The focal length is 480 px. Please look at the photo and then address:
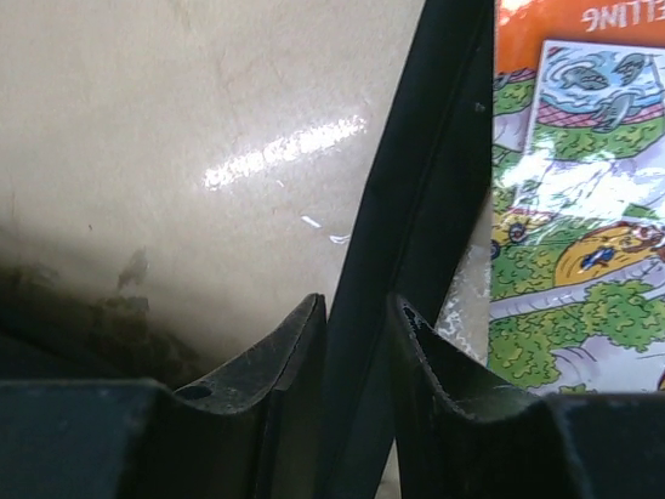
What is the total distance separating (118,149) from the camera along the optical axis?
257 millimetres

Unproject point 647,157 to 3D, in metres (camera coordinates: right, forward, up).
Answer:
(0.071, 0.103, 0.021)

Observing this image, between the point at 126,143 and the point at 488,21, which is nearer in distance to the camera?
the point at 488,21

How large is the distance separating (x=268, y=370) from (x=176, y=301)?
201mm

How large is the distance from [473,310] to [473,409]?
0.146 metres

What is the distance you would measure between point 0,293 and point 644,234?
0.370 m

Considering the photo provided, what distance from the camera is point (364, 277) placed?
0.663 ft

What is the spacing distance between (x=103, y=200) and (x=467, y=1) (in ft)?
0.700

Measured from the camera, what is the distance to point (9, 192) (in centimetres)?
29.7

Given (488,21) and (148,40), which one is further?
(148,40)

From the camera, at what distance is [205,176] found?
0.241 metres

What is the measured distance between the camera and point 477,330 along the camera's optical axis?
0.206m

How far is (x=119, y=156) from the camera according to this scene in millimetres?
258

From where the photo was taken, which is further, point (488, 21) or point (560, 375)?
point (488, 21)

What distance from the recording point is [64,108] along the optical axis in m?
0.263

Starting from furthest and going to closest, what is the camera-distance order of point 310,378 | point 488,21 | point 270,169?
point 270,169, point 488,21, point 310,378

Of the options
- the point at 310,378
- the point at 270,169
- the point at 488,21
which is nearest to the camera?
the point at 310,378

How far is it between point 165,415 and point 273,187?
0.643 feet

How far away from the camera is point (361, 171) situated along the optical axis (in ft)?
0.691

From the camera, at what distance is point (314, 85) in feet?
0.679

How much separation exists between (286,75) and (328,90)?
0.020m

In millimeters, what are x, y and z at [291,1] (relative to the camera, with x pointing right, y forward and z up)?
(-17, 201, 104)

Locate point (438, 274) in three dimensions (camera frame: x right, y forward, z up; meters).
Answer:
(0.045, 0.200, -0.011)
